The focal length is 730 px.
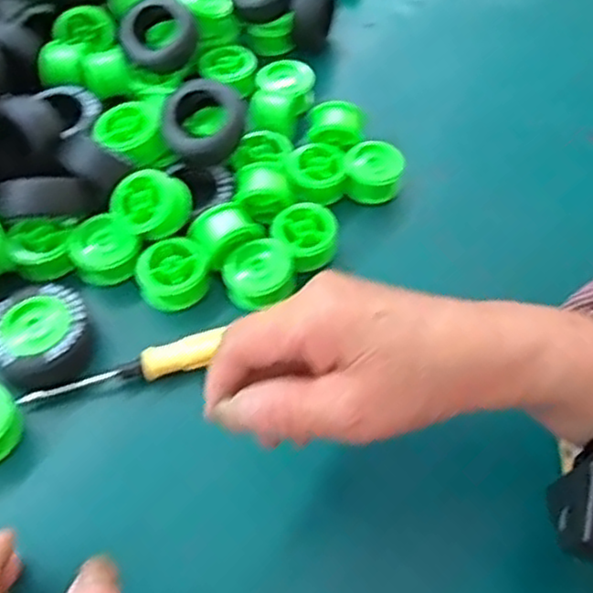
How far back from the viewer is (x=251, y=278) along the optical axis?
39.4 centimetres

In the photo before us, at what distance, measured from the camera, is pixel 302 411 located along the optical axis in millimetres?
281

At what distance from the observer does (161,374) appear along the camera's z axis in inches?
15.03

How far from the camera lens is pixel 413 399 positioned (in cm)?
27.5

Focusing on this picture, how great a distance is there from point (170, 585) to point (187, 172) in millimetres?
210

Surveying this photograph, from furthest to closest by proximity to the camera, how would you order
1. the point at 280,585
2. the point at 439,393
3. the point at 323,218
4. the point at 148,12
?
the point at 148,12
the point at 323,218
the point at 280,585
the point at 439,393

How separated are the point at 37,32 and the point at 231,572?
0.343 metres

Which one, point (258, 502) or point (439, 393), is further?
point (258, 502)

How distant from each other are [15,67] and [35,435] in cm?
21.7

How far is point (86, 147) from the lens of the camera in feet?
1.310

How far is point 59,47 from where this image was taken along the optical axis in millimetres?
456

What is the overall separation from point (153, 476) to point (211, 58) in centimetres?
26.5

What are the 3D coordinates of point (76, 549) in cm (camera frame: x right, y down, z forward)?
(-9.5, 10.8, 35.6)

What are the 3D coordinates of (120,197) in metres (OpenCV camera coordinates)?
(-0.095, -0.055, 0.401)

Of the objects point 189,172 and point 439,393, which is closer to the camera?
point 439,393

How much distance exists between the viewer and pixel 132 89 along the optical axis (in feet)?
1.516

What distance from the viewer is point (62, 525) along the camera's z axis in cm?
36.2

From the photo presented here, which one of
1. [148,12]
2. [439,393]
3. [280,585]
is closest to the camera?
[439,393]

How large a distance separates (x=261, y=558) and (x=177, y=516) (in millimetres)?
43

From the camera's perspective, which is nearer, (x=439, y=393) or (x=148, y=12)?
(x=439, y=393)

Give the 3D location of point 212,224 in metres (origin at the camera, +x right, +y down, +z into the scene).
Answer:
(-0.045, -0.041, 0.399)

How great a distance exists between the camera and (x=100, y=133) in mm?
416
